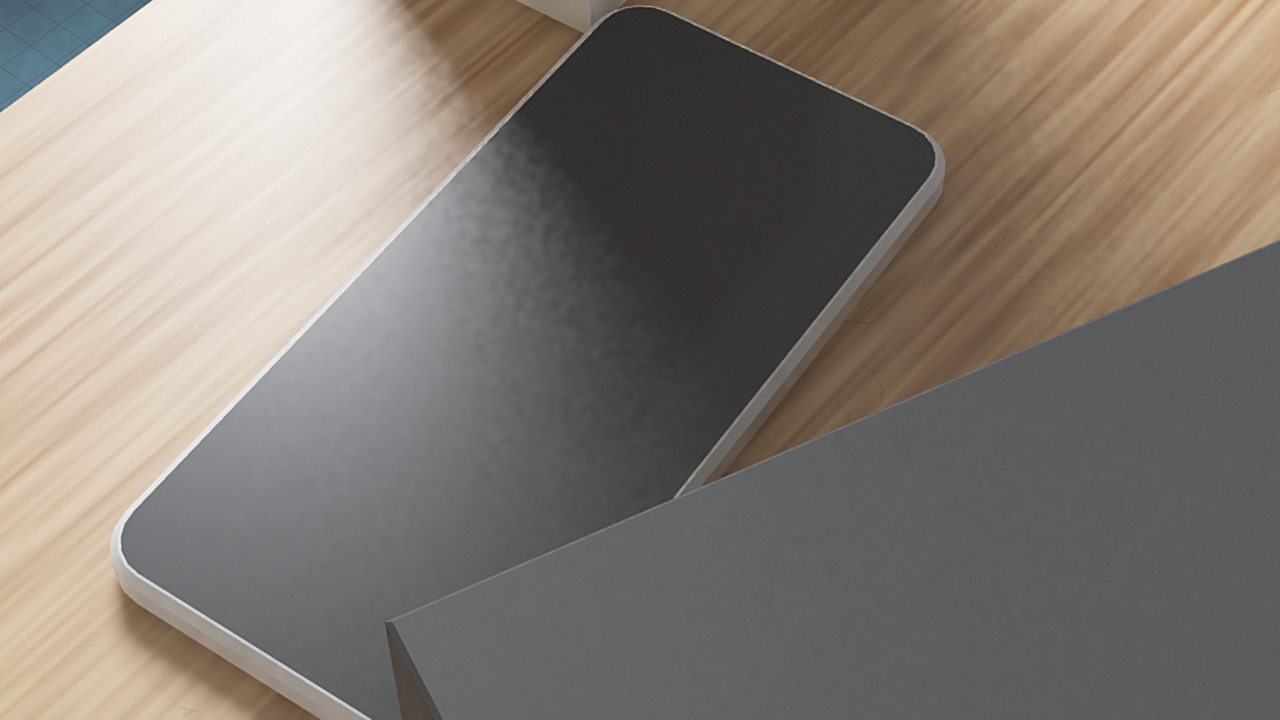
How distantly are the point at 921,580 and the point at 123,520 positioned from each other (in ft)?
0.486

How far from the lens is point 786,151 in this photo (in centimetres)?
43.7

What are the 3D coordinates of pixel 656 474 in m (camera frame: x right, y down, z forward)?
(0.003, 0.019, 0.393)

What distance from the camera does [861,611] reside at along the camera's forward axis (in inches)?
11.86

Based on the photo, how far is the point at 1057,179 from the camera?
1.454ft

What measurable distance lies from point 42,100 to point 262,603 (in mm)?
131

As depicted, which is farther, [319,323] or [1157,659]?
[319,323]

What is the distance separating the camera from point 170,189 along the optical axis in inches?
17.44

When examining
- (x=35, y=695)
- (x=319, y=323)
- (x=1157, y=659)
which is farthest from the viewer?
(x=319, y=323)

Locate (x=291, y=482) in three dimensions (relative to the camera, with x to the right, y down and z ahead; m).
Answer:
(-0.058, 0.020, 0.392)

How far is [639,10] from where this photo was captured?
459mm

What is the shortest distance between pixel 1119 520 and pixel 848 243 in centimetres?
12.4

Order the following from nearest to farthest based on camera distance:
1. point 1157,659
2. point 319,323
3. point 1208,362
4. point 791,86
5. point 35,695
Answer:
point 1157,659 < point 1208,362 < point 35,695 < point 319,323 < point 791,86

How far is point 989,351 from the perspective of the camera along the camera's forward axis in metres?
0.419

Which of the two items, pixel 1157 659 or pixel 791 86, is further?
pixel 791 86

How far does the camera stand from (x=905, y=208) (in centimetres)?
42.8

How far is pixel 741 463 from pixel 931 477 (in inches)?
3.66

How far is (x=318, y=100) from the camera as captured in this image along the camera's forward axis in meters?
0.457

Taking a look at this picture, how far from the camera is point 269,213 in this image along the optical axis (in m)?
0.439

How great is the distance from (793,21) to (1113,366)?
0.536ft

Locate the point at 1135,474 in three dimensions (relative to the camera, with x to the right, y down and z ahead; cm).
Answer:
(6.6, 1.5, 31.4)

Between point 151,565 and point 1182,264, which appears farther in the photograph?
point 1182,264

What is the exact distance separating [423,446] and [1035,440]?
0.393ft
